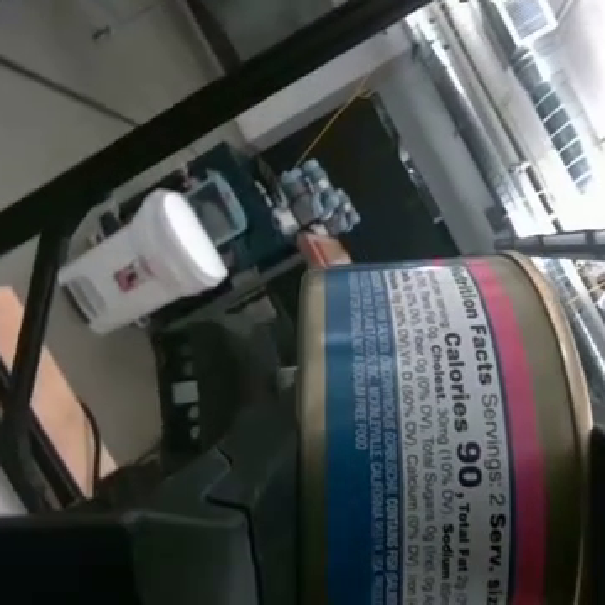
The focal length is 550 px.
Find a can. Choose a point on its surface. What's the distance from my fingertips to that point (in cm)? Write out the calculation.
Where the fingertips would meet: pixel (430, 398), depth ≈ 10.9 cm
Can: pixel (444, 392), depth ≈ 8.0 cm
Forward = object depth − fingertip depth = 8.0 − 10.9 = -2.9 cm
Right of the fingertips ≈ -0.1 cm
Down from the fingertips ≈ -0.6 cm
Total distance = √(forward² + right² + down²) = √((-2.9)² + (-0.1)² + (-0.6)²) = 3.0 cm
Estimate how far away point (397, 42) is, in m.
5.112
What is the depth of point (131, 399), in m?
2.443
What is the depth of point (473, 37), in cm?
448.0
